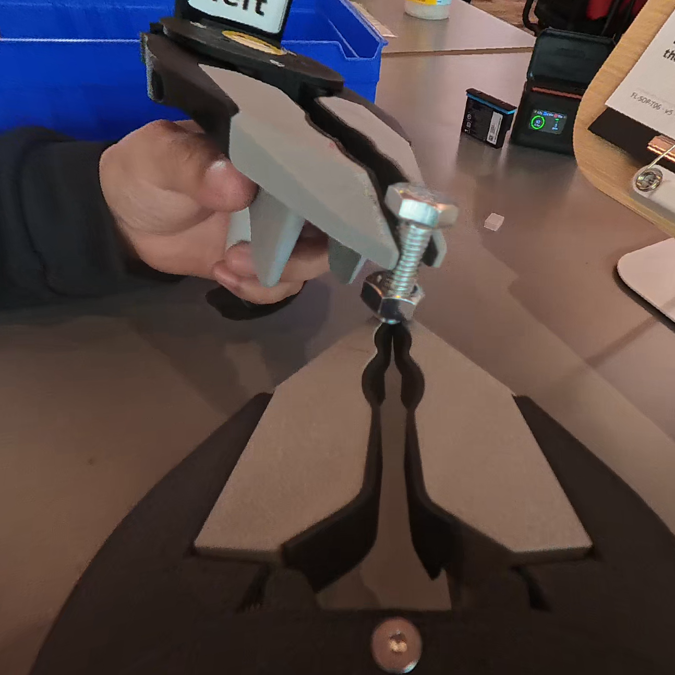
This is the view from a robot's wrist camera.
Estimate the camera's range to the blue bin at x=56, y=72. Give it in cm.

28.9 cm

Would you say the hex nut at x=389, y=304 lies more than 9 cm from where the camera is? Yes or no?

yes

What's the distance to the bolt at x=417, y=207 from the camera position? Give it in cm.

10.4 cm

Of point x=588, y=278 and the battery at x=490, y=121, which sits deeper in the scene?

the battery at x=490, y=121

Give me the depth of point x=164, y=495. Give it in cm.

7.6 cm

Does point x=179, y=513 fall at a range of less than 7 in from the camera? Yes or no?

yes

